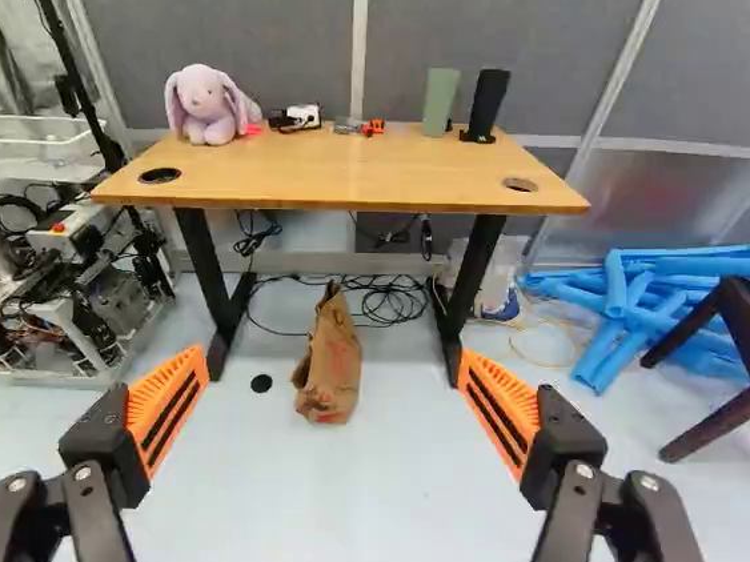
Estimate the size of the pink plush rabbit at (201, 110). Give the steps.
Real size ~ 21.4 cm
Edge pixels: (178, 134), (230, 82)
Size in pixels = sqrt((230 - 178)**2 + (134 - 82)**2) = 74 px
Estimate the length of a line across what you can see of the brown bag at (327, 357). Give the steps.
Real size ~ 44.1 cm
Edge pixels: (322, 422), (333, 283)
Size in pixels = sqrt((333 - 322)**2 + (422 - 283)**2) = 139 px
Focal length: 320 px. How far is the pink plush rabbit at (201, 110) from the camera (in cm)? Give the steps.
Distance from the camera = focal length * real size / size in pixels = 320 * 21.4 / 74 = 92.5 cm
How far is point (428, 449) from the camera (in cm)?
96.9
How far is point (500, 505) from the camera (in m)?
0.859
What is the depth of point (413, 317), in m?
1.386
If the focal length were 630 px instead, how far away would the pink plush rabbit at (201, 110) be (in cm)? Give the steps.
Distance from the camera = focal length * real size / size in pixels = 630 * 21.4 / 74 = 182.2 cm
